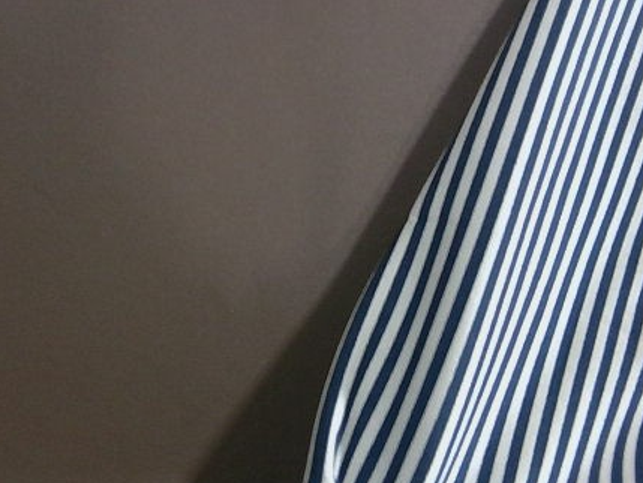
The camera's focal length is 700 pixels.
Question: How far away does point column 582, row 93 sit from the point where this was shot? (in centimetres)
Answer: 23

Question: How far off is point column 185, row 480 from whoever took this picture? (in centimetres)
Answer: 19

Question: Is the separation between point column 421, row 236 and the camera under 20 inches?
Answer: yes

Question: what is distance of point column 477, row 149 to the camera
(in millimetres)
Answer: 218

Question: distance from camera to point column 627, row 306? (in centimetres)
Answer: 22

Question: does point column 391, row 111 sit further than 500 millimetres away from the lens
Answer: no

